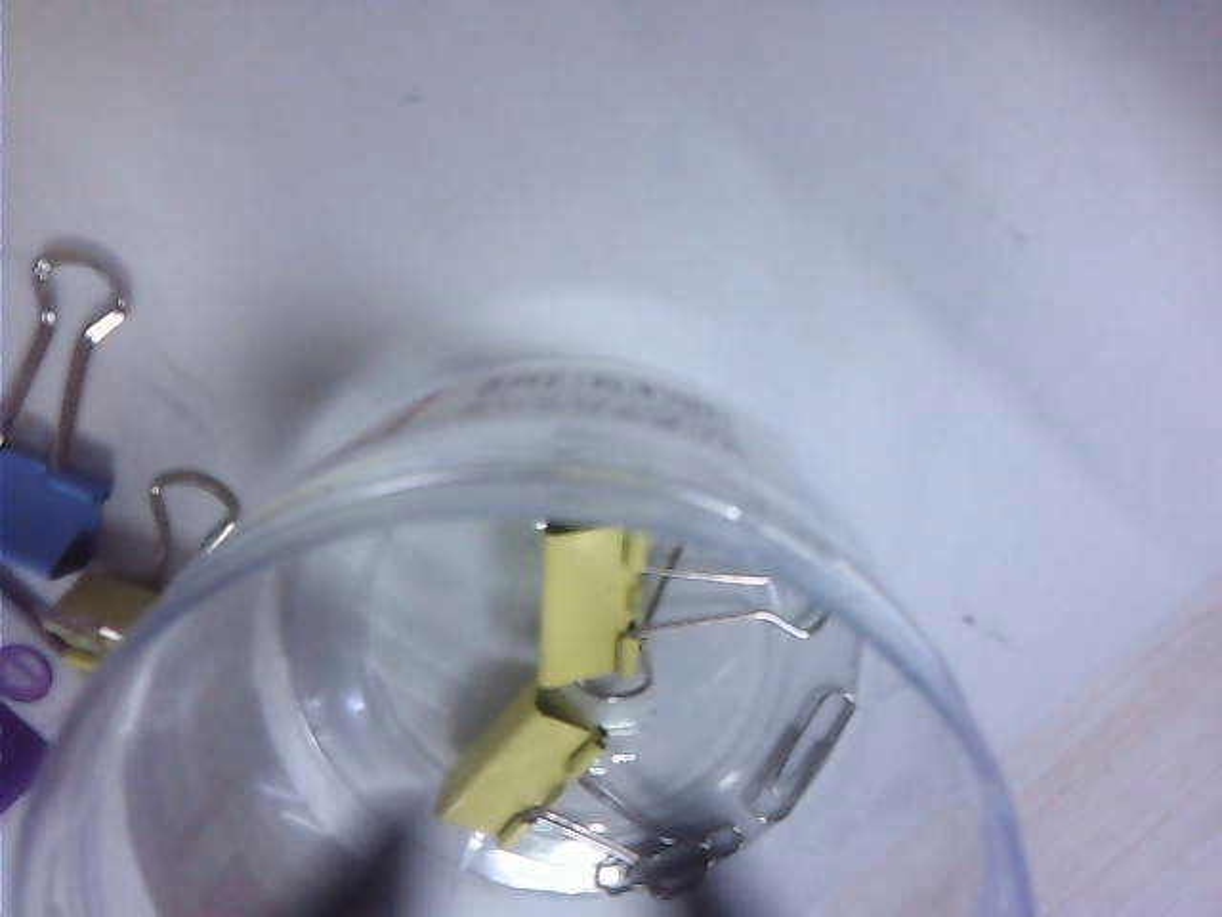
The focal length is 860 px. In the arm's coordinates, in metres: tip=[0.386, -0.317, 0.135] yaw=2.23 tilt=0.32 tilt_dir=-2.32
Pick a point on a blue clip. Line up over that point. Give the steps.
Blue clip: at (48, 501)
Where the gripper would land: (583, 651)
Error right in the picture ≈ -0.082 m
Error up in the picture ≈ 0.022 m
Picture right, in the arm's axes = (cos(yaw), sin(yaw)) = (cos(2.23), sin(2.23)) = (-0.612, 0.790)
Picture up, in the arm's axes = (-sin(yaw), cos(yaw)) = (-0.790, -0.612)
Move = error right × picture right + error up × picture up = -0.082 × (-0.612, 0.790) + 0.022 × (-0.790, -0.612) = (0.033, -0.078) m
New position = tip + move = (0.386, -0.317) + (0.033, -0.078) = (0.419, -0.395) m
Length of the move = √(0.033² + (-0.078)²) = 0.085 m
Lined up before moving (within 0.02 m)? 0.085 ≥ 0.02, so no
